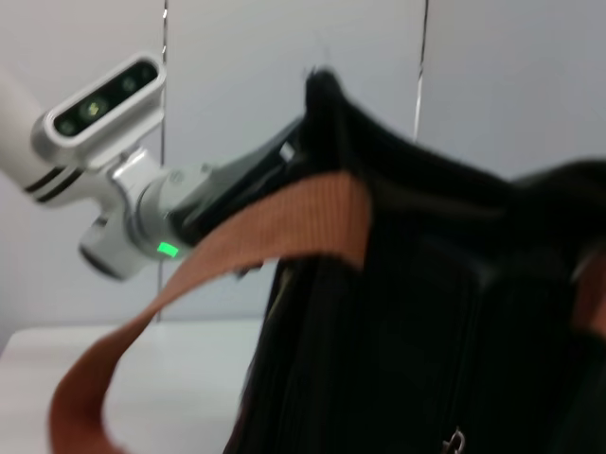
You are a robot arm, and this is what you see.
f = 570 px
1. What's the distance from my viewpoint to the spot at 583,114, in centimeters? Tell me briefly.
Approximately 65.5 centimeters.
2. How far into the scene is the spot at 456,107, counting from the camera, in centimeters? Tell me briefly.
Depth: 82.2 centimeters.
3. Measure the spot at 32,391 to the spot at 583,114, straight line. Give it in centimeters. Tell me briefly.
Roughly 67.6 centimeters.
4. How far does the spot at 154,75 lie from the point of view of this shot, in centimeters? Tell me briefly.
Somewhere near 38.1 centimeters.
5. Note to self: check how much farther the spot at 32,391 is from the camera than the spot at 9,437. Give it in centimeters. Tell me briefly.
9.1 centimeters more distance.
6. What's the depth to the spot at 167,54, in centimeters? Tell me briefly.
The spot at 167,54 sits about 77.8 centimeters away.
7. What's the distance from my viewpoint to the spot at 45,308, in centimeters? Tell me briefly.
78.5 centimeters from the camera.
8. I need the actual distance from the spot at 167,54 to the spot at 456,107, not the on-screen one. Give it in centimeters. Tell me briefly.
approx 40.9 centimeters
